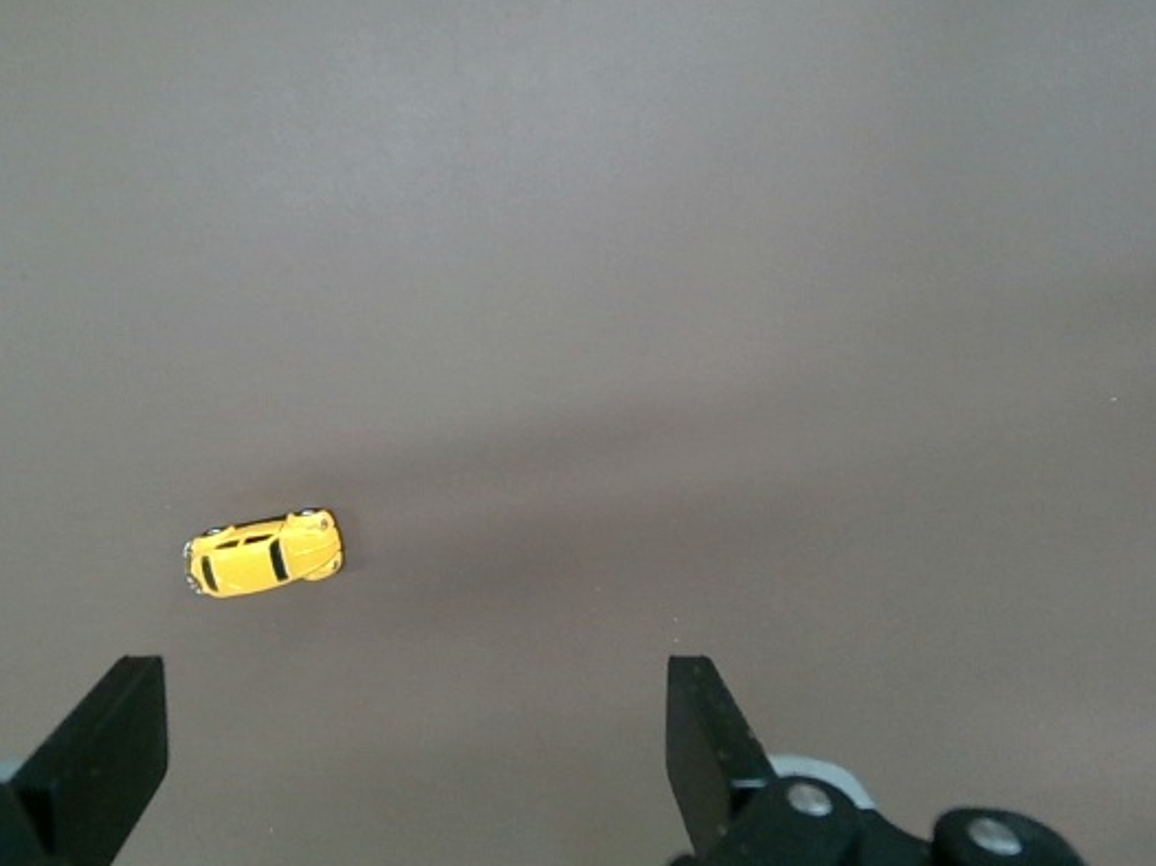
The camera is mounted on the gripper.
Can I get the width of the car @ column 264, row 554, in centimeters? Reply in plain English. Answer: To fit around the car @ column 264, row 554, the fingers should spread 4.3 cm.
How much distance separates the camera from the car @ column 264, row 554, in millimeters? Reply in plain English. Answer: In this image, the depth of the car @ column 264, row 554 is roughly 579 mm.
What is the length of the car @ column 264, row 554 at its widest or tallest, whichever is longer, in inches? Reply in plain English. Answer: Taking its longest dimension, the car @ column 264, row 554 measures about 4.3 in.
